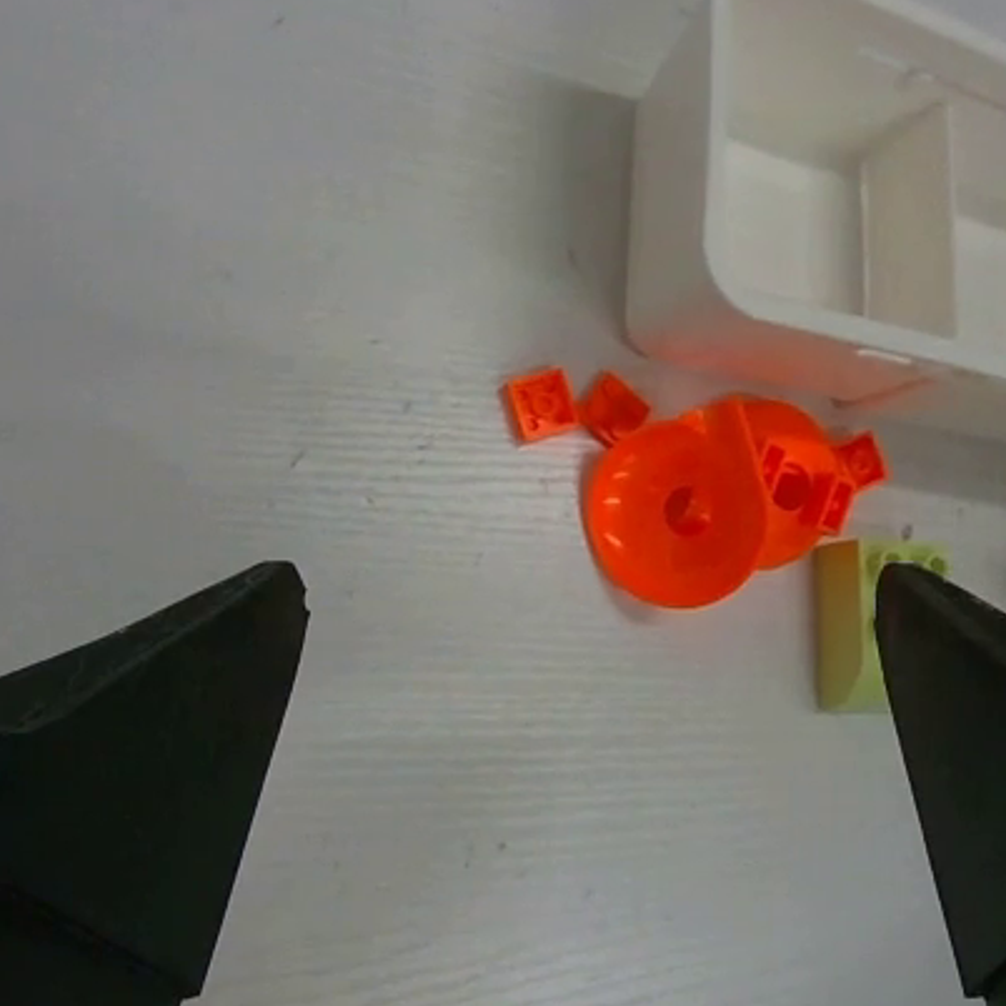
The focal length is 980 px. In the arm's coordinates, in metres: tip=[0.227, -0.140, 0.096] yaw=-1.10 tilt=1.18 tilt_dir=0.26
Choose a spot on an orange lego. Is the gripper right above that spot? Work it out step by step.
Orange lego: pixel (541, 396)
Where the gripper would land: (438, 629)
Gap right in the picture: about 0.022 m
Gap up in the picture: about 0.059 m
Picture right, in the arm's axes = (cos(yaw), sin(yaw)) = (cos(-1.10), sin(-1.10)) = (0.454, -0.891)
Picture up, in the arm's axes = (-sin(yaw), cos(yaw)) = (0.891, 0.454)
Move = gap right * picture right + gap up * picture up = 0.022 * (0.454, -0.891) + 0.059 * (0.891, 0.454) = (0.063, 0.007) m
Target = tip + move = (0.227, -0.140) + (0.063, 0.007) = (0.290, -0.133) m
Length of the move = sqrt(0.063^2 + 0.007^2) = 0.063 m
Lined up (within 0.02 m)? 0.063 >= 0.02, so no
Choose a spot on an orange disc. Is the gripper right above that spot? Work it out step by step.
Orange disc: pixel (674, 504)
Where the gripper would land: (438, 629)
Gap right in the picture: about 0.056 m
Gap up in the picture: about 0.032 m
Picture right, in the arm's axes = (cos(yaw), sin(yaw)) = (cos(-1.10), sin(-1.10)) = (0.454, -0.891)
Picture up, in the arm's axes = (-sin(yaw), cos(yaw)) = (0.891, 0.454)
Move = gap right * picture right + gap up * picture up = 0.056 * (0.454, -0.891) + 0.032 * (0.891, 0.454) = (0.054, -0.035) m
Target = tip + move = (0.227, -0.140) + (0.054, -0.035) = (0.281, -0.175) m
Length of the move = sqrt(0.054^2 + (-0.035)^2) = 0.064 m
Lined up (within 0.02 m)? 0.064 >= 0.02, so no
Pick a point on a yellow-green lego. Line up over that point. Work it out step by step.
Yellow-green lego: pixel (847, 566)
Where the gripper would land: (438, 629)
Gap right in the picture: about 0.111 m
Gap up in the picture: about 0.020 m
Picture right, in the arm's axes = (cos(yaw), sin(yaw)) = (cos(-1.10), sin(-1.10)) = (0.454, -0.891)
Picture up, in the arm's axes = (-sin(yaw), cos(yaw)) = (0.891, 0.454)
Move = gap right * picture right + gap up * picture up = 0.111 * (0.454, -0.891) + 0.020 * (0.891, 0.454) = (0.068, -0.090) m
Target = tip + move = (0.227, -0.140) + (0.068, -0.090) = (0.295, -0.230) m
Length of the move = sqrt(0.068^2 + (-0.090)^2) = 0.113 m
Lined up before the move (within 0.02 m)? 0.113 >= 0.02, so no
